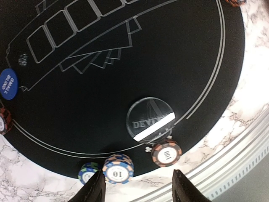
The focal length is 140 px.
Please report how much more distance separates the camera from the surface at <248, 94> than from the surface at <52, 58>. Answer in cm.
About 3.1 cm further away.

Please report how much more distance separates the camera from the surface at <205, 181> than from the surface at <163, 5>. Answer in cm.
About 6.8 cm further away.

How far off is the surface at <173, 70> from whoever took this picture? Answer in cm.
I'd say 17.0 cm.

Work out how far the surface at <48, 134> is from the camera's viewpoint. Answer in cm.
The depth is 17.7 cm.

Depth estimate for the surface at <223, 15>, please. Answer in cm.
Roughly 15.6 cm from the viewpoint.

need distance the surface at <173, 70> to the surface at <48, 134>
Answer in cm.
Just about 19.7 cm.

